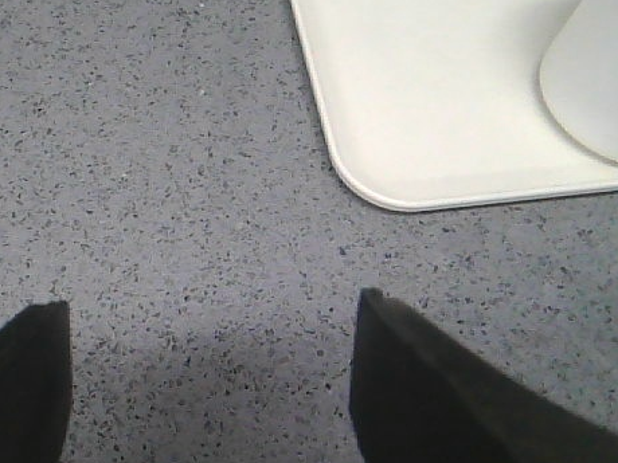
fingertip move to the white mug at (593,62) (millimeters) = right 169 / up 23 / forward 195
